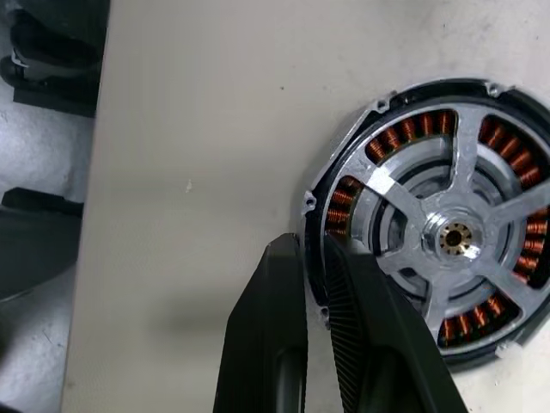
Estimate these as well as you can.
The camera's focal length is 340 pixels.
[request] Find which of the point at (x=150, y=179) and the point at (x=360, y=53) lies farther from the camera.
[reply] The point at (x=360, y=53).
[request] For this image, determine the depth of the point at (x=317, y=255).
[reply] Around 10.6 cm.
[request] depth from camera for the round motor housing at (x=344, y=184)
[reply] Around 10.8 cm.
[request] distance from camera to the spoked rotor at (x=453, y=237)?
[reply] Around 10.1 cm.
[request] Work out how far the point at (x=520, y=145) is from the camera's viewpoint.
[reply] Around 10.2 cm.
